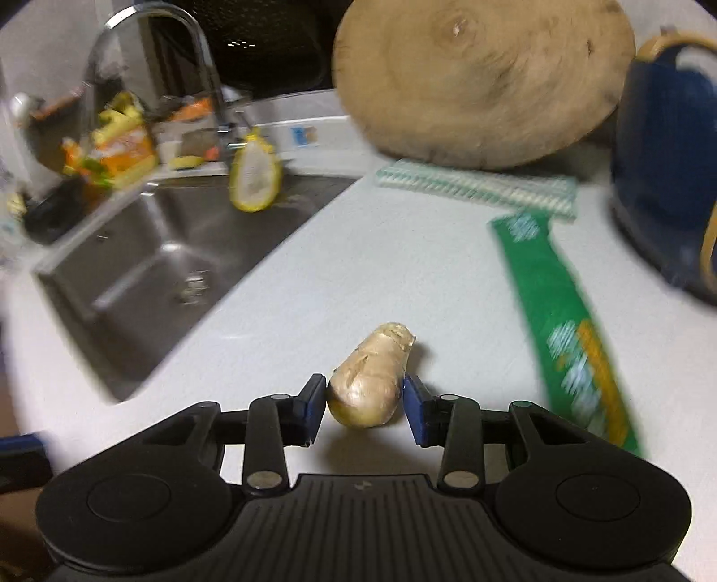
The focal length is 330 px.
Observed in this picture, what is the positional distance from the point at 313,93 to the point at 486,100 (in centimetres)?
31.0

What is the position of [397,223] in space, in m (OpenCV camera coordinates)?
(0.033, -0.076, 0.317)

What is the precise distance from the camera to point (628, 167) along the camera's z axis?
0.649ft

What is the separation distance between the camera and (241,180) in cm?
46.9

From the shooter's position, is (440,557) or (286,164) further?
(286,164)

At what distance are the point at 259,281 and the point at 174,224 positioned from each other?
62.9cm

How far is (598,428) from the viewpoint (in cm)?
11.4

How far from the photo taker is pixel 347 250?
0.295 m

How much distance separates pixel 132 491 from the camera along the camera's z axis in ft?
0.144

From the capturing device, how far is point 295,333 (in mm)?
230

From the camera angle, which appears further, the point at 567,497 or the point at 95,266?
the point at 95,266

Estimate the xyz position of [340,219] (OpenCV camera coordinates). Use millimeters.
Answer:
(-24, -86, 341)

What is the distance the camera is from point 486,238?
0.281m

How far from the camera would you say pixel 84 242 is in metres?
0.585

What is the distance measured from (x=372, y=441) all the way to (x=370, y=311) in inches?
3.83

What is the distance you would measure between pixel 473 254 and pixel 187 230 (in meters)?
0.716

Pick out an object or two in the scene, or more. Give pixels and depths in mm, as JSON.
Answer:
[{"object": "white counter", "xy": [381, 268], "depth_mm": 270}, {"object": "green wrapper", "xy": [559, 323], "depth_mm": 170}]

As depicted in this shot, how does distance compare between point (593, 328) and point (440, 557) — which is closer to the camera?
point (440, 557)
